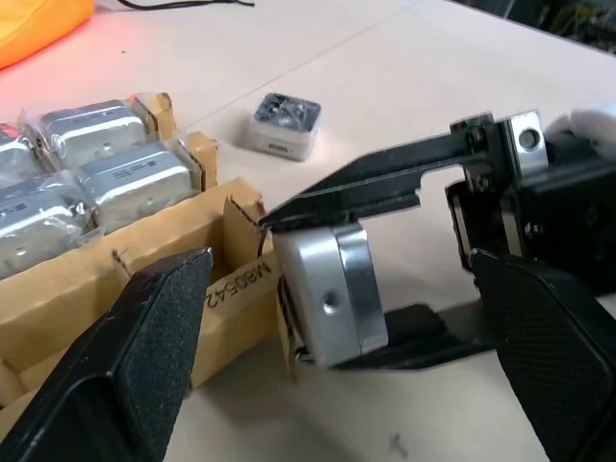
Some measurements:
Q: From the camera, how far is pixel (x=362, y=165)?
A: Around 11.3 cm.
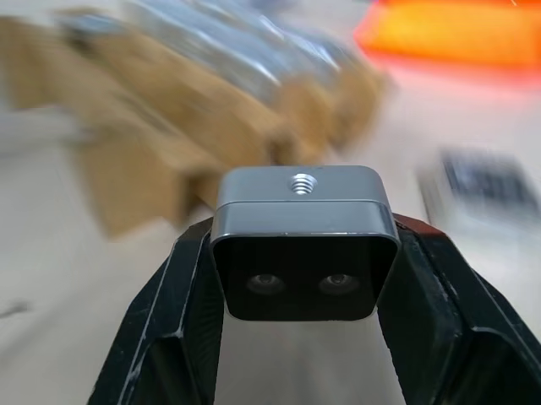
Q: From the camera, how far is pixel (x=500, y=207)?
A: Around 15.0 cm.
